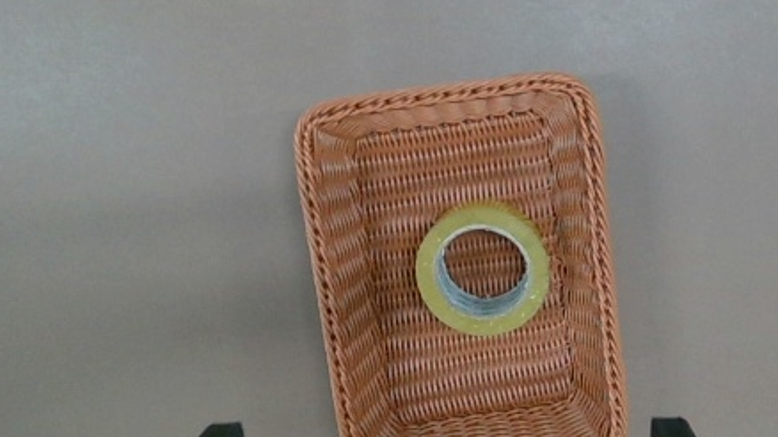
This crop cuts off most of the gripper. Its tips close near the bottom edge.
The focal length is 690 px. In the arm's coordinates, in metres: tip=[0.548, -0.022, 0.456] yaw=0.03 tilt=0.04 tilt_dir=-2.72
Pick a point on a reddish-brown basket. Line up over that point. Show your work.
Reddish-brown basket: at (322, 286)
Where the gripper would land: (495, 183)
Gap right in the image ≈ -0.142 m
Gap up in the image ≈ -0.077 m
Image right, in the arm's axes = (cos(yaw), sin(yaw)) = (cos(0.03), sin(0.03)) = (1.000, 0.030)
Image up, in the arm's axes = (-sin(yaw), cos(yaw)) = (-0.030, 1.000)
Move = gap right · image right + gap up · image up = -0.142 · (1.000, 0.030) + (-0.077) · (-0.030, 1.000) = (-0.140, -0.081) m
Goal = tip + move = (0.548, -0.022) + (-0.140, -0.081) = (0.408, -0.103) m
Length of the move = √((-0.140)² + (-0.081)²) = 0.162 m
Lined up already (within 0.02 m)? 0.162 ≥ 0.02, so no
